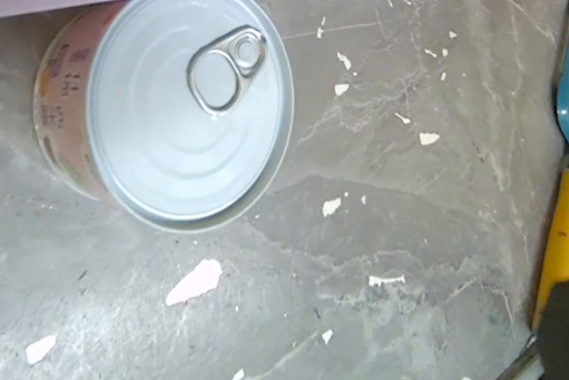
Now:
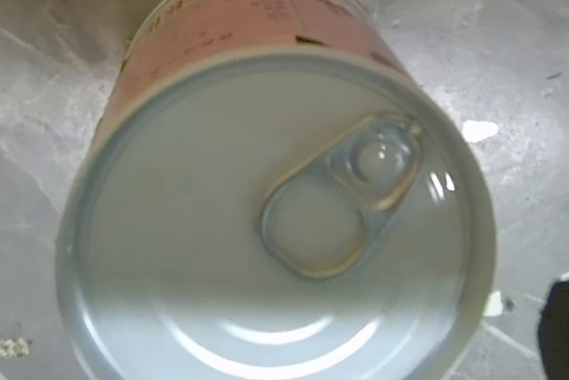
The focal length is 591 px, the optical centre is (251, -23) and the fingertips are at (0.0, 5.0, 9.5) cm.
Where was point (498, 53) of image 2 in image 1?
[33, 282]
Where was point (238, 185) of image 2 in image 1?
out of view
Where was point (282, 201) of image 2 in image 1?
out of view
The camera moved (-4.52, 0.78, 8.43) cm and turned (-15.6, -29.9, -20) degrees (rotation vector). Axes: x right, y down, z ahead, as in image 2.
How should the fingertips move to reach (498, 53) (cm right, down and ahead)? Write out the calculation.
Same point in image 1: (33, 282)
Lens distortion: small
Without the rotation = (33, 282) rotated by (15.6, 29.9, 20) degrees = (300, 58)
Parallax in x = 300 − 498 = -198 px
Pixels from centre = 300 − 251 = 49 px
Depth = (focal length × move right − pixels from centre × move ahead) ÷ parallax = (591 × (-4.52) − 49 × 8.43) ÷ (-198) = (-2671.32 − 413.07) ÷ (-198) = -3084.39 ÷ (-198) = 15.6 cm
Right of the camera = (x − centre x) × depth ÷ focal length = (498 − 251) × 15.6 ÷ 591 = 6.5 cm
Down from the camera = (y − centre y) × depth ÷ focal length = (53 − (-23)) × 15.6 ÷ 591 = 2.0 cm
Offset = (right, down, depth) − fingertips = (6.5, 2.0, 15.6) − (0.0, 5.0, 9.5) = (6.5, -3.0, 6.1) cm
Between the fingers? no
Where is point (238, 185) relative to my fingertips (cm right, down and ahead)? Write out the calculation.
Same point in image 1: out of view, so can't triangulate
Depth by eye ≈ 10.0 cm
Right of the camera ≈ -0.2 cm
Down from the camera ≈ 3.3 cm
Offset = (right, down, depth) − fingertips = (-0.2, 3.3, 10.0) − (0.0, 5.0, 9.5) = (-0.2, -1.7, 0.5) cm
Between the fingers? maybe
